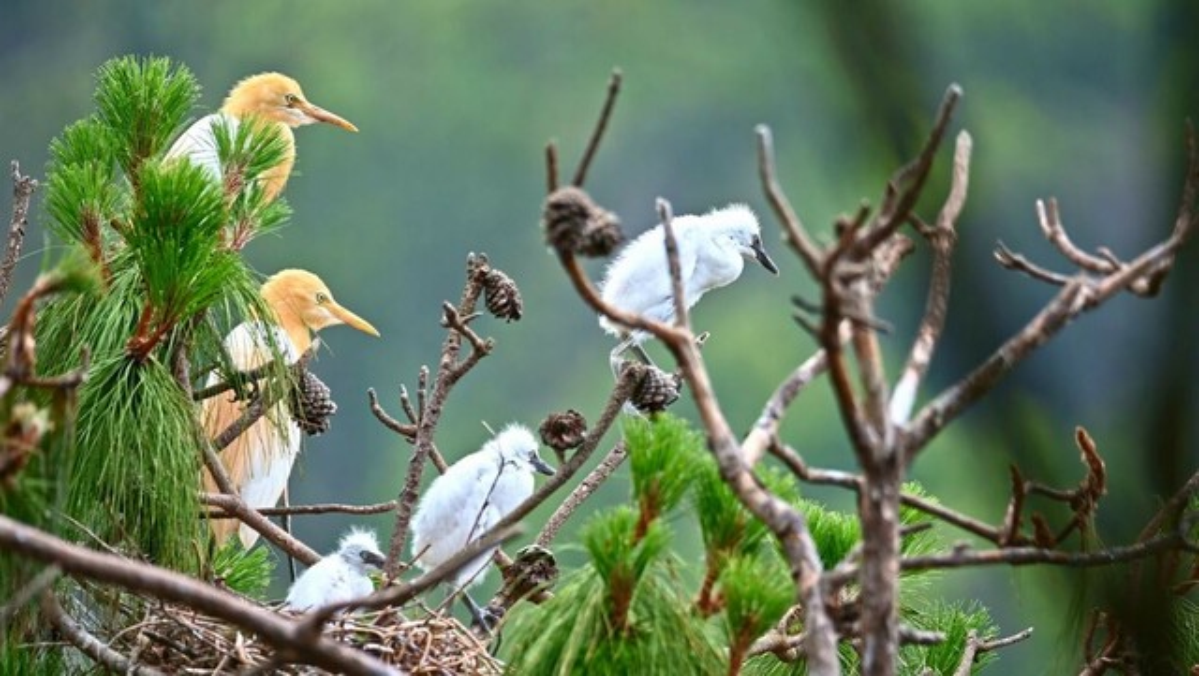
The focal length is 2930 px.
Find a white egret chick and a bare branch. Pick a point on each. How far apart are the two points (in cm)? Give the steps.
White egret chick: at (474, 502), depth ≈ 308.8 cm
Bare branch: at (437, 405), depth ≈ 272.7 cm
Difference across the image ≈ 11.3 cm
Depth difference = 308.8 - 272.7 = 36.1 cm
Distance = √(difference across the image² + depth difference²) = √(11.3² + 36.1²) = 37.8 cm
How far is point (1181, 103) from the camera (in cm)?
150.8
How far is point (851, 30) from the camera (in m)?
1.492
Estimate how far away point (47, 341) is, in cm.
270.8
